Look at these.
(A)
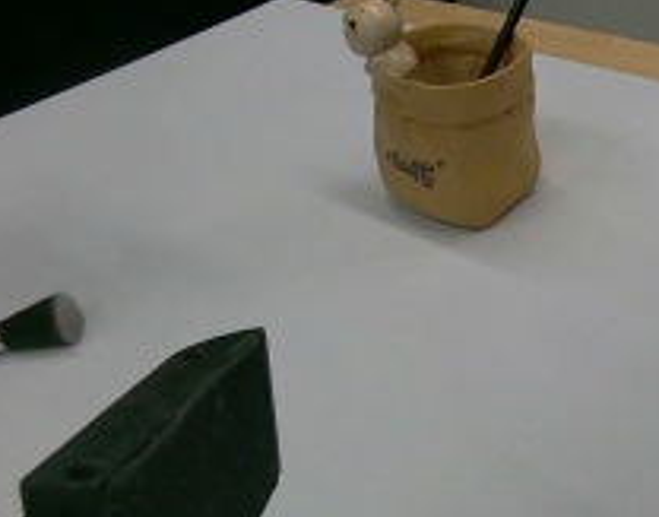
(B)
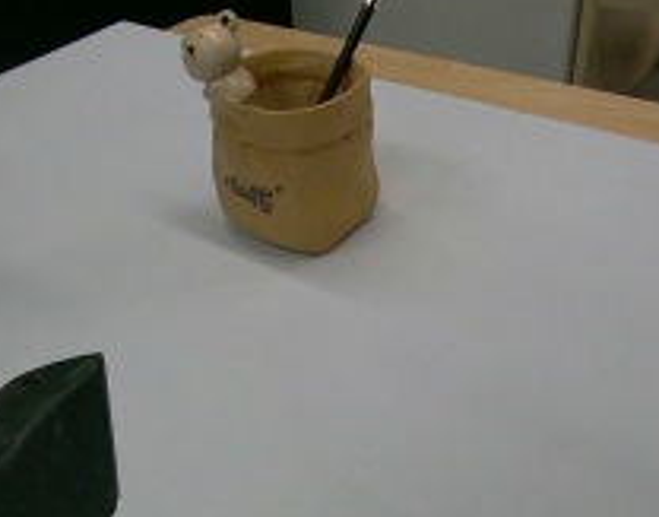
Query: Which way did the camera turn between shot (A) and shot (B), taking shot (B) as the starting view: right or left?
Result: left
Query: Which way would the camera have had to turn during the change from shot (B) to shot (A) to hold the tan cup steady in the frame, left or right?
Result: right
